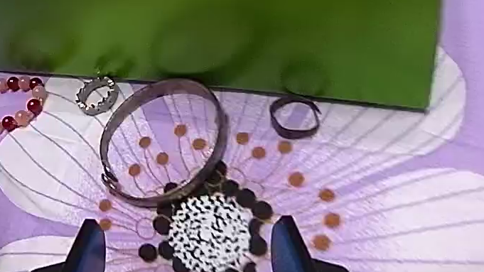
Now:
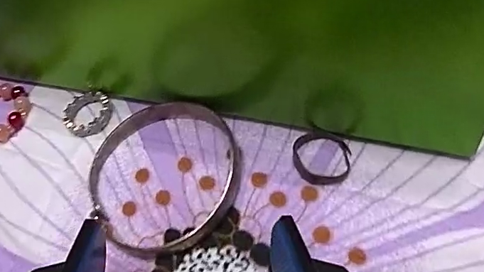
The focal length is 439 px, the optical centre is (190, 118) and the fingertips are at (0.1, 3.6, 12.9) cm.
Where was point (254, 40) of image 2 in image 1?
[236, 23]
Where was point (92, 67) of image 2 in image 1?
[99, 57]
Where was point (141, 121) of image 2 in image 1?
[142, 98]
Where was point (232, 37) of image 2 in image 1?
[217, 22]
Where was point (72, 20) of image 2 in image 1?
[80, 18]
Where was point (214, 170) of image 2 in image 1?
[205, 133]
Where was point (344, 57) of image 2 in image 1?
[315, 33]
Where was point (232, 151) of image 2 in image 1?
[219, 117]
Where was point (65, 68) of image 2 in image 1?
[76, 60]
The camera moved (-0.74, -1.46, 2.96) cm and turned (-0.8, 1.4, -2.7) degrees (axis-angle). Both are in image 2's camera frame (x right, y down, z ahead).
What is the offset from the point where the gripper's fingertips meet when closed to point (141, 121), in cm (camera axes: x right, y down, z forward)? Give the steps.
In image 1: (142, 98)
Lens distortion: small
With the camera's turn undone = (142, 98) rotated by (0.8, -1.4, 2.7) degrees = (132, 89)
Shift in y = 89 - 121 = -32 px
Pixels from centre = 89 - 118 = -29 px
Depth = (focal length · move down - pixels from centre · move ahead) / shift = (439 · (-1.46) - (-29) · 2.96) / (-32) = (-640.94 - (-85.84)) / (-32) = -555.1 / (-32) = 17.3 cm
Right of the camera = (x - centre x) · depth / focal length = (141 - 190) · 17.3 / 439 = -1.9 cm
Down from the camera = (y - centre y) · depth / focal length = (121 - 118) · 17.3 / 439 = 0.1 cm
Offset = (right, down, depth) - fingertips = (-1.9, 0.1, 17.3) - (0.1, 3.6, 12.9) = (-2.0, -3.5, 4.4) cm
Between the fingers? no
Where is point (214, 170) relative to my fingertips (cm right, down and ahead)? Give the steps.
In image 1: (205, 133)
Lens distortion: small
With the camera's turn undone = (205, 133) rotated by (0.8, -1.4, 2.7) degrees = (194, 127)
Shift in y = 127 - 170 = -43 px
Pixels from centre = 127 - 118 = 9 px
Depth = (focal length · move down - pixels from centre · move ahead) / shift = (439 · (-1.46) - 9 · 2.96) / (-43) = (-640.94 - 26.64) / (-43) = -667.58 / (-43) = 15.5 cm
Right of the camera = (x - centre x) · depth / focal length = (214 - 190) · 15.5 / 439 = 0.8 cm
Down from the camera = (y - centre y) · depth / focal length = (170 - 118) · 15.5 / 439 = 1.8 cm
Offset = (right, down, depth) - fingertips = (0.8, 1.8, 15.5) - (0.1, 3.6, 12.9) = (0.7, -1.8, 2.6) cm
Between the fingers? no
